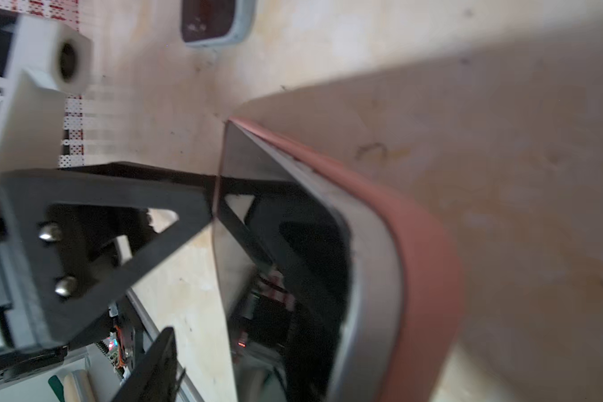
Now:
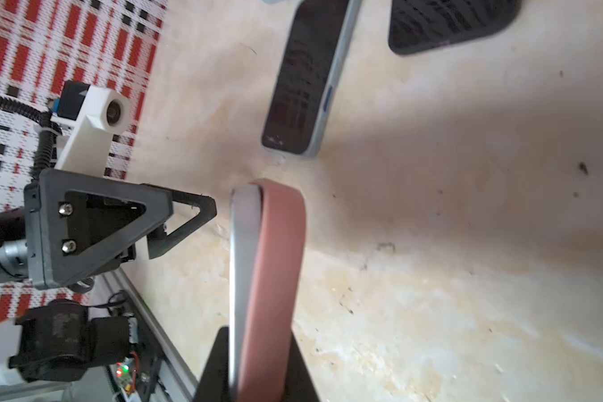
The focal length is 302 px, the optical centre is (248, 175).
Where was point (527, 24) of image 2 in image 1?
out of view
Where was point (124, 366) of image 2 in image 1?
[113, 340]
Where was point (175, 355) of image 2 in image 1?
[153, 326]
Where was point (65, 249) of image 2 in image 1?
moved
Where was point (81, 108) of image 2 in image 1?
moved
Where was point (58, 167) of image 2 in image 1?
moved
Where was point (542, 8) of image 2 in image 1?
out of view
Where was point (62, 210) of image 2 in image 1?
moved
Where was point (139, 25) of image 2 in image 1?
out of view
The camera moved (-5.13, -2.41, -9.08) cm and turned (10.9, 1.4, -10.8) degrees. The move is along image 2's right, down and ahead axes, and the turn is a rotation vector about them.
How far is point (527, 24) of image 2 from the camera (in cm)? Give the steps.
Same point in image 1: out of view, so can't triangulate
Depth ≈ 16.6 cm
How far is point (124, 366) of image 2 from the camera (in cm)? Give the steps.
Same point in image 1: (113, 340)
Lens distortion: small, but non-square pixels can throw off triangulation
Depth ≈ 45.4 cm
